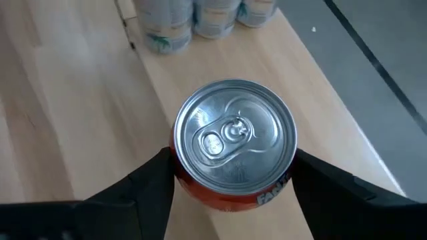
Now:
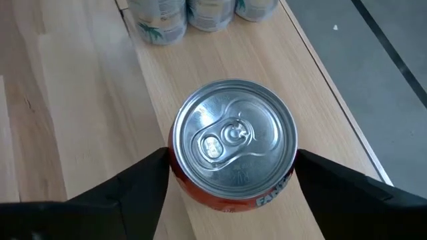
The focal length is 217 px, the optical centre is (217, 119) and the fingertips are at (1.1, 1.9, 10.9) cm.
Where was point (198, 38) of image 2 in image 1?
[203, 45]
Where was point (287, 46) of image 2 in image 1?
[287, 49]
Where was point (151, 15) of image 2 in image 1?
[160, 25]
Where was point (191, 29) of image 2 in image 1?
[195, 37]
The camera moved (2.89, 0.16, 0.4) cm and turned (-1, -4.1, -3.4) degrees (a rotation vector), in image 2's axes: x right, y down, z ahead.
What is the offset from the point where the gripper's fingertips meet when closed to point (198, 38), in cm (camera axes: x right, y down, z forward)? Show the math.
Same point in image 1: (203, 45)
Lens distortion: small
Without the rotation = (203, 45) rotated by (1, 4.1, 3.4) degrees = (223, 41)
Parallax in x = 223 − 198 = 25 px
Pixels from centre = 223 − 217 = 6 px
Depth = (focal length × move right − pixels from centre × move ahead) ÷ parallax = (217 × 2.89 − 6 × 0.4) ÷ 25 = (627.13 − 2.4) ÷ 25 = 624.73 ÷ 25 = 25.0 cm
Right of the camera = (x − centre x) × depth ÷ focal length = (198 − 217) × 25.0 ÷ 217 = -2.2 cm
Down from the camera = (y − centre y) × depth ÷ focal length = (38 − 119) × 25.0 ÷ 217 = -9.3 cm
From the fingertips = (right, down, depth) − fingertips = (-2.2, -9.3, 25.0) − (1.1, 1.9, 10.9) = (-3.3, -11.2, 14.1) cm
Between the fingers? no
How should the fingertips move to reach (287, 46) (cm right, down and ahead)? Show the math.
Same point in image 1: (287, 49)
Lens distortion: small
Without the rotation = (287, 49) rotated by (1, 4.1, 3.4) degrees = (309, 48)
Parallax in x = 309 − 287 = 22 px
Pixels from centre = 309 − 217 = 92 px
Depth = (focal length × move right − pixels from centre × move ahead) ÷ parallax = (217 × 2.89 − 92 × 0.4) ÷ 22 = (627.13 − 36.8) ÷ 22 = 590.33 ÷ 22 = 26.8 cm
Right of the camera = (x − centre x) × depth ÷ focal length = (287 − 217) × 26.8 ÷ 217 = 8.6 cm
Down from the camera = (y − centre y) × depth ÷ focal length = (46 − 119) × 26.8 ÷ 217 = -9.0 cm
From the fingertips = (right, down, depth) − fingertips = (8.6, -9.0, 26.8) − (1.1, 1.9, 10.9) = (7.5, -10.9, 15.9) cm
Between the fingers? no
